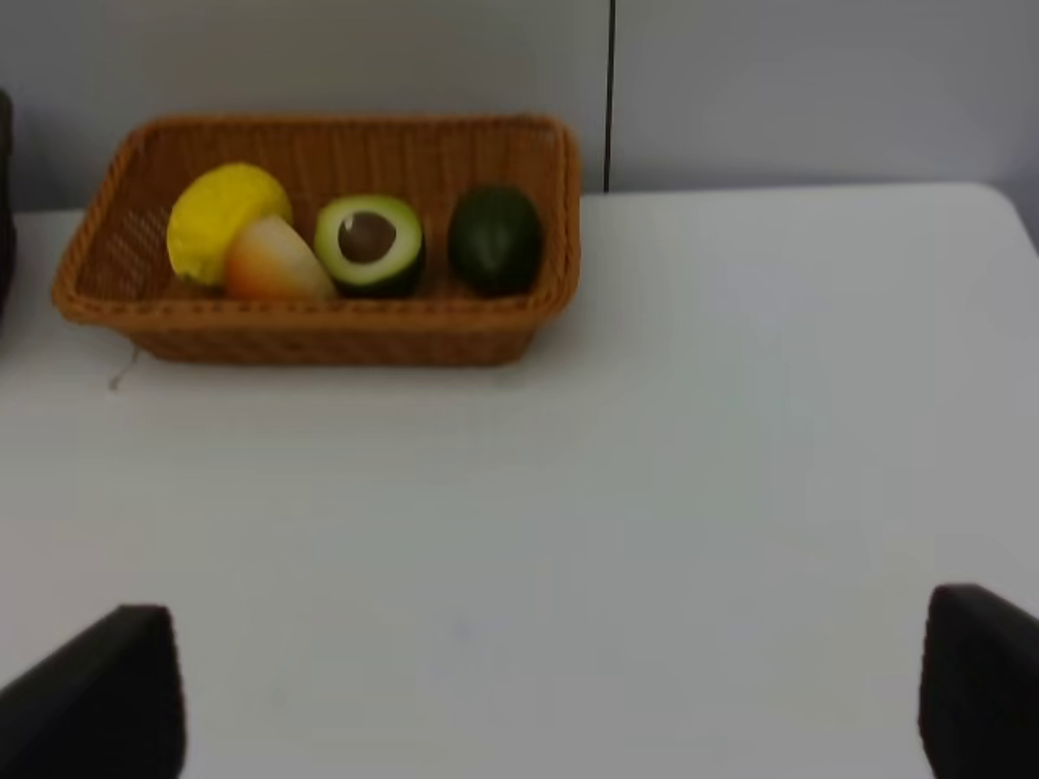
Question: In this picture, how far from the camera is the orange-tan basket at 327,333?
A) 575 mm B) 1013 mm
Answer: A

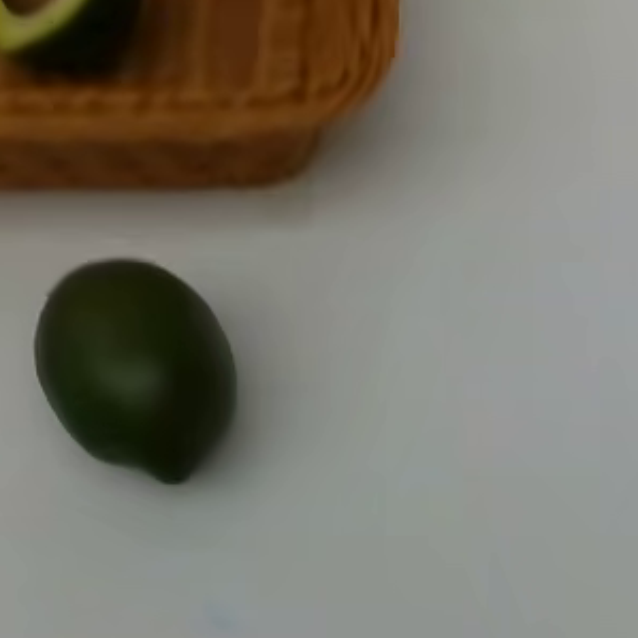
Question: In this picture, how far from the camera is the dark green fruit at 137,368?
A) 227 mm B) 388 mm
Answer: B

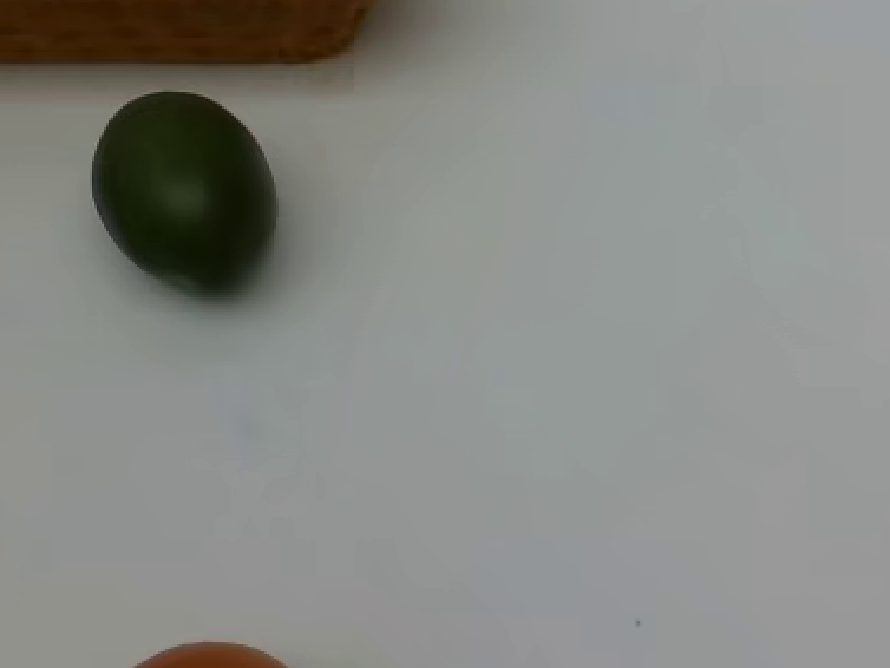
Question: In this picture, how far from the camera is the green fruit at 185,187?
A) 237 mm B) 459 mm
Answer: B

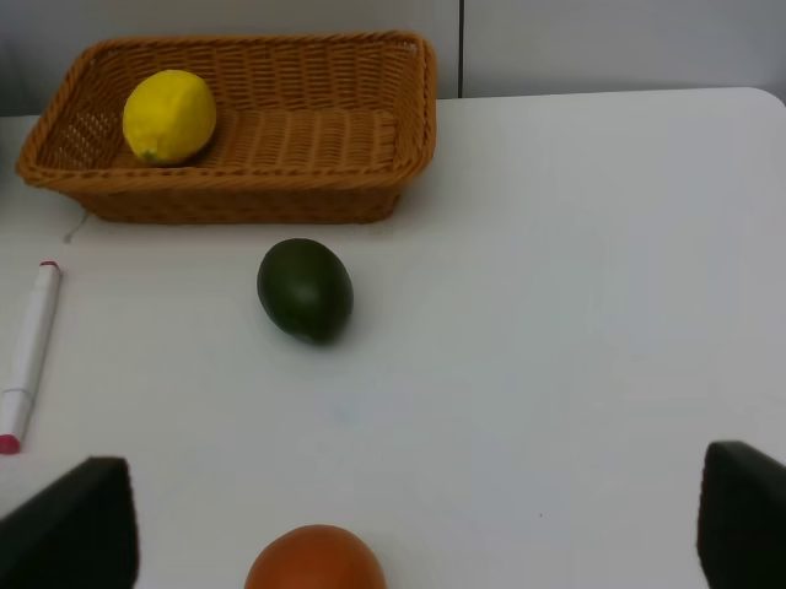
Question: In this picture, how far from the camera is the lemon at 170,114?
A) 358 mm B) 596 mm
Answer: B

